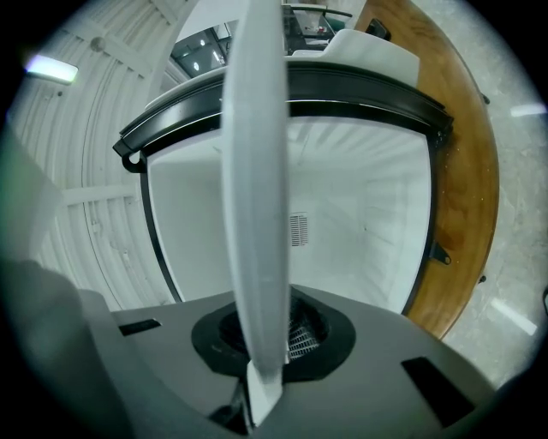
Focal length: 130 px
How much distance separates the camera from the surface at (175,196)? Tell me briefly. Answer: About 18.0 centimeters from the camera.
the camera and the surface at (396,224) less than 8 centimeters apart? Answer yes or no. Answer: no
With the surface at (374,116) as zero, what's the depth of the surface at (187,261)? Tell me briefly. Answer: The surface at (187,261) sits 10.3 centimeters further back.
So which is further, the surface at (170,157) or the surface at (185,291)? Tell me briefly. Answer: The surface at (185,291) is further.
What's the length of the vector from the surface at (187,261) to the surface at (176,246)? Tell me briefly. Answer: They're about 3.6 centimeters apart.
